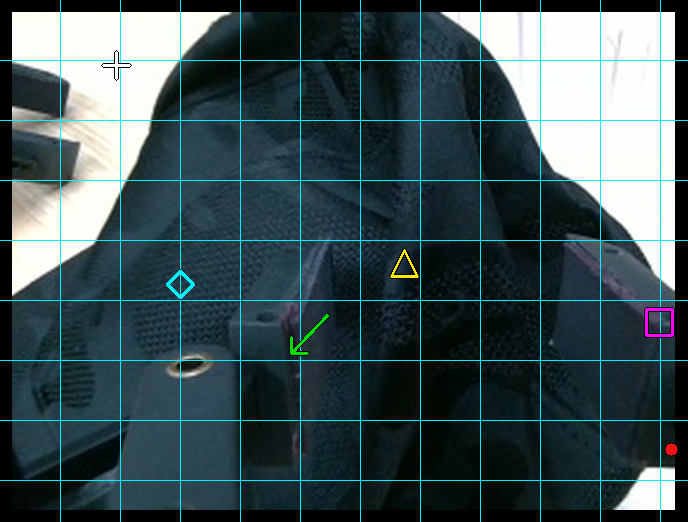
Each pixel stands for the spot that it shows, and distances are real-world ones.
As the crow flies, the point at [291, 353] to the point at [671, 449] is 0.058 m.
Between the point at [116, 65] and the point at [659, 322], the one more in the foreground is the point at [659, 322].
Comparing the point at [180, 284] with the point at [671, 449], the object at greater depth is the point at [180, 284].
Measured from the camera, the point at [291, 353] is 0.075 m away.
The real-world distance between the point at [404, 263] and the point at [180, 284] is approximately 0.067 m.
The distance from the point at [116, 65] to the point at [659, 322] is 0.372 m.
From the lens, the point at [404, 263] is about 0.093 m away.
